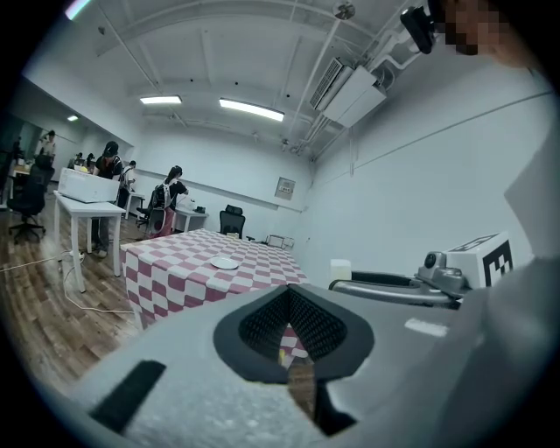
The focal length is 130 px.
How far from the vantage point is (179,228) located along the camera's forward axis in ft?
10.12

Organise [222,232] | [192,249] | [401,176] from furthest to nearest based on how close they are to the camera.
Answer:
[222,232] → [401,176] → [192,249]

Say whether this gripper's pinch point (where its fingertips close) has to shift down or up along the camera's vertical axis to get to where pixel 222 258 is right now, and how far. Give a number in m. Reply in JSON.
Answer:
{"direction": "down", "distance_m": 0.158}

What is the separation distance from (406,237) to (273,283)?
1143mm

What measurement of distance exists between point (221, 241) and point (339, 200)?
1815 millimetres

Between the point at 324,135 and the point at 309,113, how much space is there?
2.237ft

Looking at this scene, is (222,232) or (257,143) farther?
(257,143)

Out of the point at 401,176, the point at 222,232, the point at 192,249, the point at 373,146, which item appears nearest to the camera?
the point at 192,249

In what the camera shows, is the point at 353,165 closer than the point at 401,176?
No

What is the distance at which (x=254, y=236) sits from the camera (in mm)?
3418

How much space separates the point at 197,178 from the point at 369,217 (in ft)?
12.57

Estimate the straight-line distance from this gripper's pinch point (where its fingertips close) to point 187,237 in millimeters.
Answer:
1067

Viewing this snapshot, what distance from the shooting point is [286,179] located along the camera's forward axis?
344.4 cm

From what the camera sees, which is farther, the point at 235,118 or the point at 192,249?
the point at 235,118

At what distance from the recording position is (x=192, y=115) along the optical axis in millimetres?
2542

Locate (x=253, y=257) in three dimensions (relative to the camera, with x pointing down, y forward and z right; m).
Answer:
(0.255, 0.927, -0.216)

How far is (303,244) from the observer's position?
9.856 ft

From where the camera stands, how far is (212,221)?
3216 mm

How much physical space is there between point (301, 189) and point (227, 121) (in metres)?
2.63

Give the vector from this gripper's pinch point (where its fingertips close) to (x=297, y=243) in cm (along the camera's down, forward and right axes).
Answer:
(48.3, 320.4, 36.9)

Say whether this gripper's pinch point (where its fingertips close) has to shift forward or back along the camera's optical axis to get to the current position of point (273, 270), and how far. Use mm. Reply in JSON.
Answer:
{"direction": "forward", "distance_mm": 669}

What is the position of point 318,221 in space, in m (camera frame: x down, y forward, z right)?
(-0.016, 2.563, 0.710)

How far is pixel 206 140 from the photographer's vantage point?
300.0 cm

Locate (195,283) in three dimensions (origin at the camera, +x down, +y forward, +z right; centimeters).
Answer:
(24.4, 44.1, -34.7)

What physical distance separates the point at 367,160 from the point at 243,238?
123.32 inches

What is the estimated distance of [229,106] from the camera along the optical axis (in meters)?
1.80

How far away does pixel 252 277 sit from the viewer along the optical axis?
0.62 m
